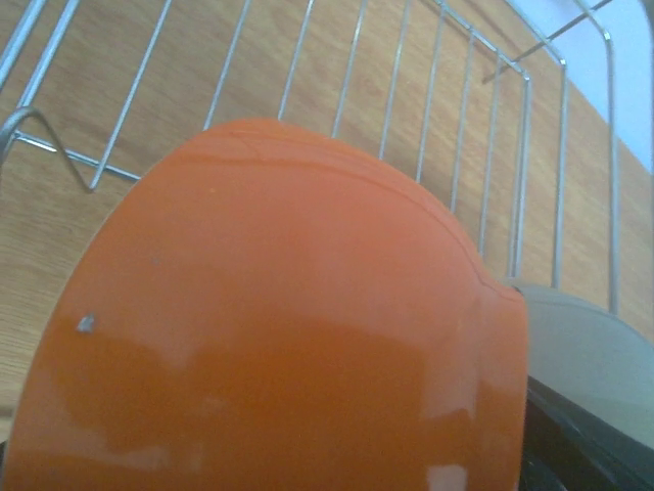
[INFO] farther of the spot at [442, 167] and the spot at [159, 292]: the spot at [442, 167]
[INFO] point-to-point distance the spot at [171, 296]–the spot at [442, 167]: 0.254 m
[INFO] distance the spot at [159, 292] to the spot at [288, 97]: 0.180 m
[INFO] the spot at [171, 296] observed depth: 0.064 m
[INFO] the spot at [288, 97] camera depth: 0.222 m
